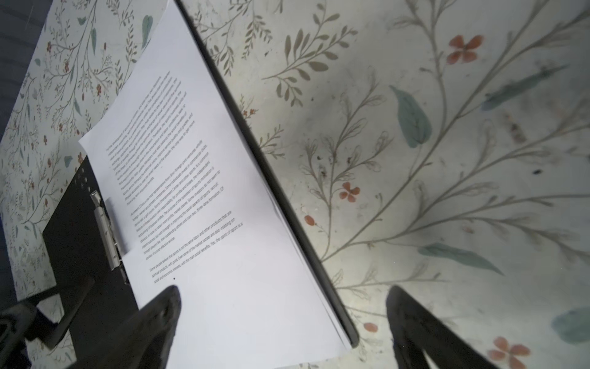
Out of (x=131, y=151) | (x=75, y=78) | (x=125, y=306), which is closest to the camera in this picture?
(x=131, y=151)

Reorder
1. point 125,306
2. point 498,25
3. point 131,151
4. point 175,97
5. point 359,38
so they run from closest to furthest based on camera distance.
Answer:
point 498,25
point 359,38
point 175,97
point 131,151
point 125,306

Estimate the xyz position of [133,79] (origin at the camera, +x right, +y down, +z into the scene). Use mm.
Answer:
(-171, -106, 233)

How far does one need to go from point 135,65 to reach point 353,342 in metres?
0.320

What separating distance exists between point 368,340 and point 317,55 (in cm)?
17.4

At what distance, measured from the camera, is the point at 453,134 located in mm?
105

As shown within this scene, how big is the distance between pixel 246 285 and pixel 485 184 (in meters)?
0.169

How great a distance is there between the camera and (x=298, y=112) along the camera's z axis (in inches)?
5.66

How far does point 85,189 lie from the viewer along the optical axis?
0.299m

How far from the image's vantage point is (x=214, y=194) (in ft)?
0.605

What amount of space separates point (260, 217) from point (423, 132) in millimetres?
119

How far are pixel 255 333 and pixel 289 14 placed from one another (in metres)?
0.230

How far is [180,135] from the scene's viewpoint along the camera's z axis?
0.661ft

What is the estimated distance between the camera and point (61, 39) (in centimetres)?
31.7

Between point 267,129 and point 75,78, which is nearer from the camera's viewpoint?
point 267,129

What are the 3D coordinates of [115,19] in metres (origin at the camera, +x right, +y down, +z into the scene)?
(-0.201, -0.179, 0.245)

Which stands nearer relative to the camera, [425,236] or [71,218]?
[425,236]

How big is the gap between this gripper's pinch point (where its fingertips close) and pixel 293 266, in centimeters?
5.8

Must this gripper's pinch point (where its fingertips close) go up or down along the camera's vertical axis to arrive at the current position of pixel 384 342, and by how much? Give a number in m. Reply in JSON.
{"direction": "down", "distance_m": 0.042}

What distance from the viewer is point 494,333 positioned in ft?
0.333

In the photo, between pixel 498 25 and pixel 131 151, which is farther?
pixel 131 151

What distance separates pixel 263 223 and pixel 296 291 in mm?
53

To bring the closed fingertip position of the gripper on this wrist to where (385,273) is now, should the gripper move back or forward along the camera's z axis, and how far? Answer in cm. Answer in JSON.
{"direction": "forward", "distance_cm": 2.9}

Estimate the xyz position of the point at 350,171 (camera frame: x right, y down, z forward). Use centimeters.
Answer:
(4.1, -0.5, 12.9)

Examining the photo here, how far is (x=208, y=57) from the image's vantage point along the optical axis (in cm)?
18.0

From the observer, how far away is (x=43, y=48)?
0.352 metres

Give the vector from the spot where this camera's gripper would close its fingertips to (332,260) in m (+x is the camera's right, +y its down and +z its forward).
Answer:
(0.033, 0.000, 0.044)
